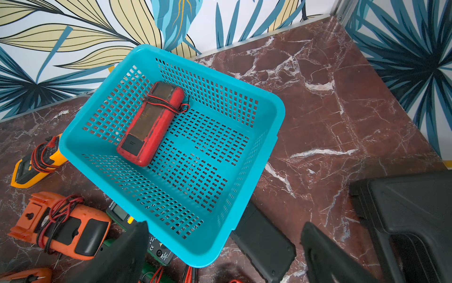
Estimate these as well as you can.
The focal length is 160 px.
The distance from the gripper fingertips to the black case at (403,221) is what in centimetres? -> About 28.4 centimeters.
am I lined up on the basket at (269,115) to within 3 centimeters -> No.
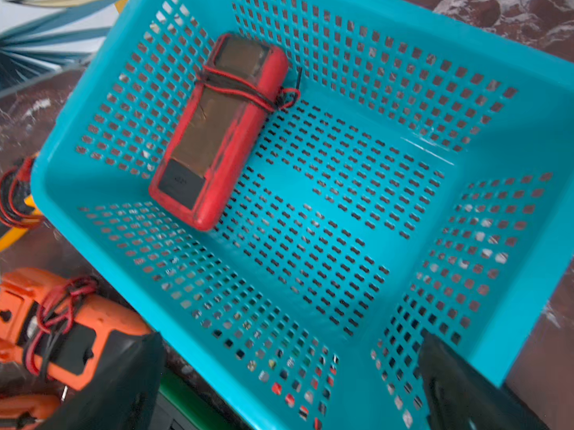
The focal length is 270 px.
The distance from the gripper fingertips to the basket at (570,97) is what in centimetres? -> About 19.9 centimeters.
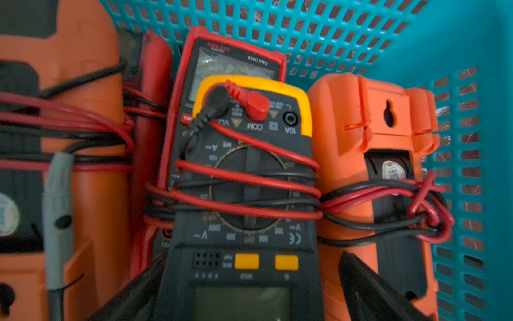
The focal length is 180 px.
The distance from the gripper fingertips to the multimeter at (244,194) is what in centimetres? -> About 3.9 centimeters.
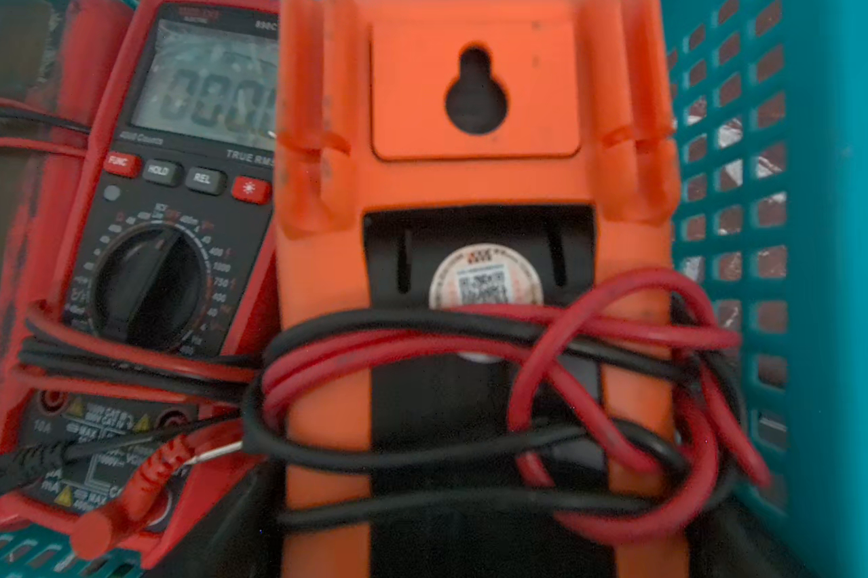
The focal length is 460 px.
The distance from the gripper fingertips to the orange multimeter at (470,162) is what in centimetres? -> About 6.3 centimeters.
